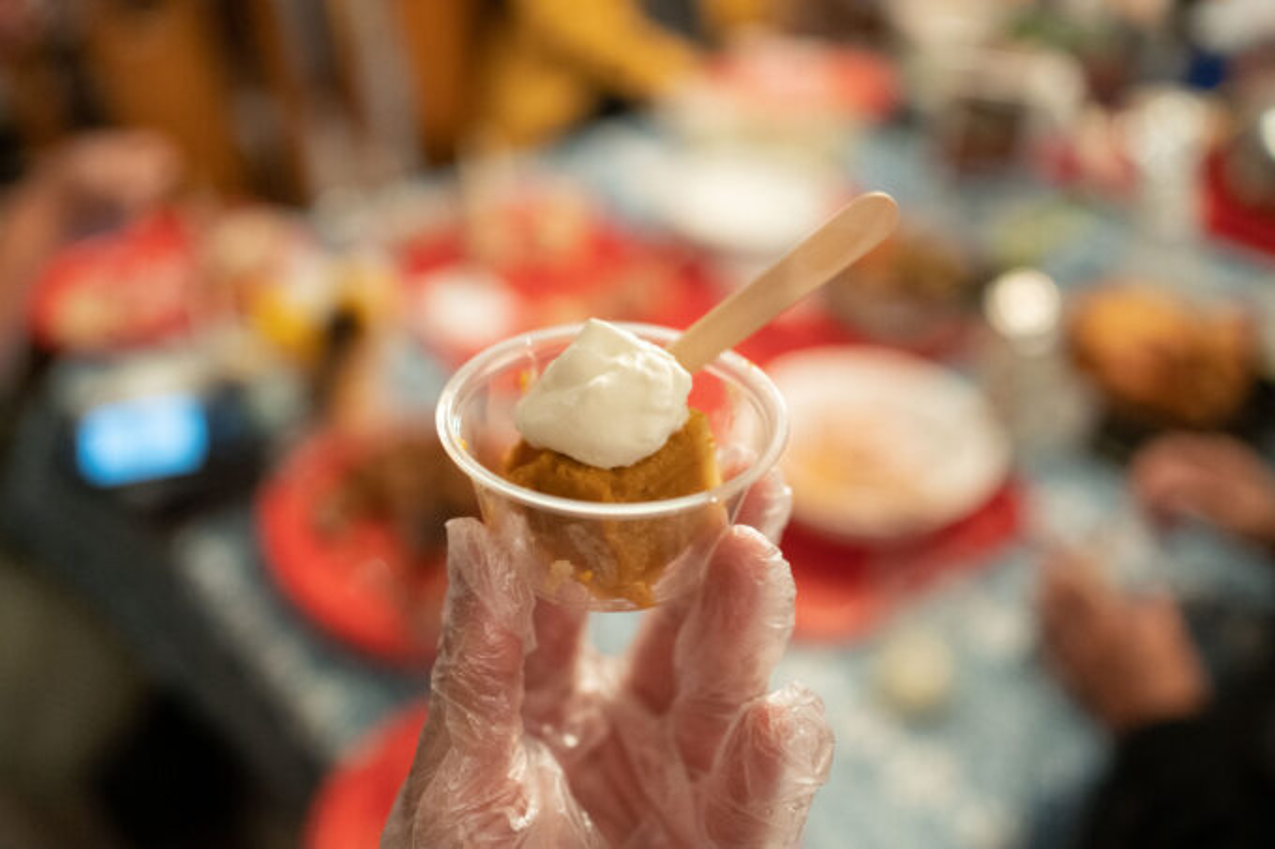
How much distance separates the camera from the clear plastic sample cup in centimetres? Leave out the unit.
22.6
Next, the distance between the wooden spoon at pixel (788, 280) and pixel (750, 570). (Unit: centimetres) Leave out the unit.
5.3
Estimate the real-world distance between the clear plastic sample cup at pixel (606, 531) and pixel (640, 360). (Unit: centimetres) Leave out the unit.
3.1
